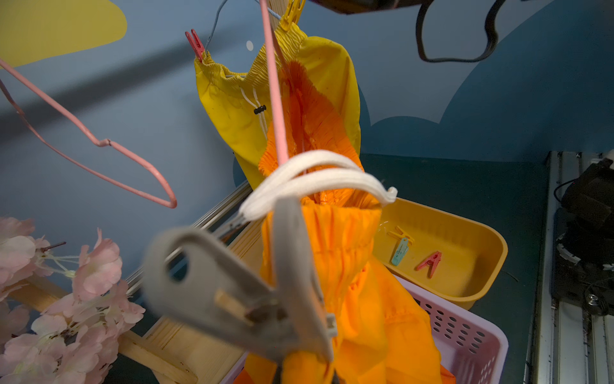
The spot at pixel <61, 150> vs the spot at pixel <427, 178>: is the first one farther from the camera? Format: JSON
Answer:
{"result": false}
What is the depth value of the spot at pixel <198, 72>, in m? Format: JSON
Answer:
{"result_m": 0.440}
What's the camera depth reading for the spot at pixel <311, 351>, in m? Format: JSON
Answer:
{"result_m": 0.072}
